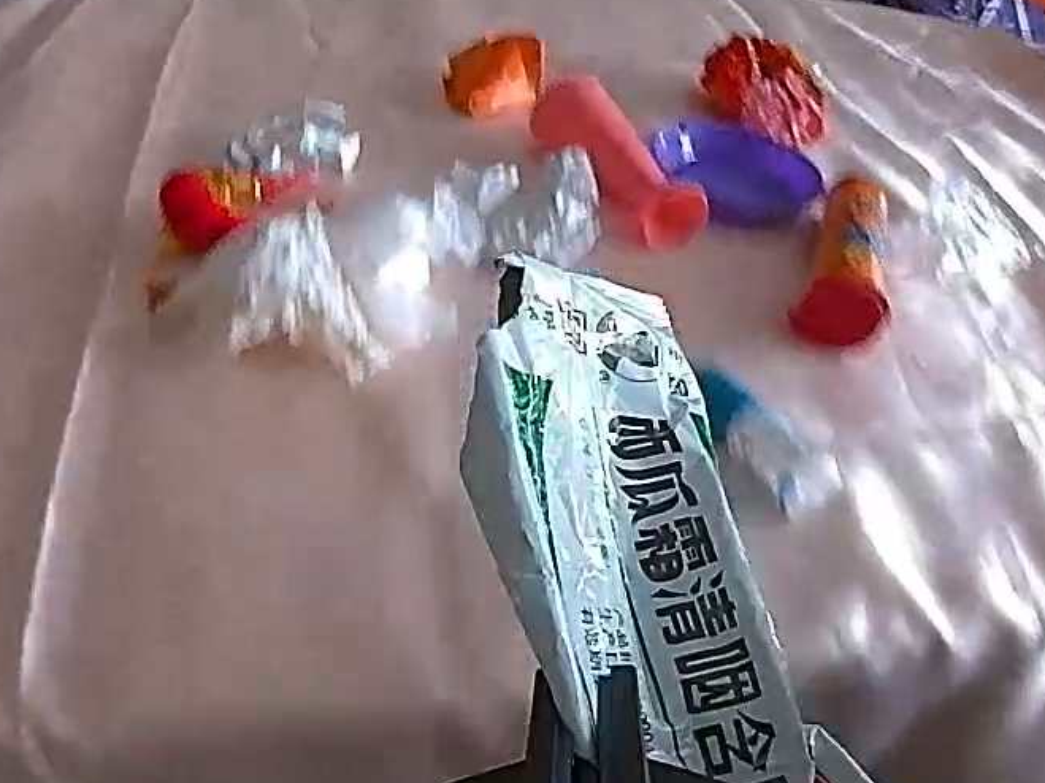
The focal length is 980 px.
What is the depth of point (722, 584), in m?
0.146
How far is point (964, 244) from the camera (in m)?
0.418
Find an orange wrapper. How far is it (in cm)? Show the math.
Location: (493, 78)
Edges: (444, 76), (543, 76)
Size in the image = 543 − 444 = 99 px
Real size ≈ 4.6 cm
Depth = focal length × real size ÷ size in the image = 980 × 4.6 ÷ 99 = 45.5 cm
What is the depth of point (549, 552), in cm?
12.5
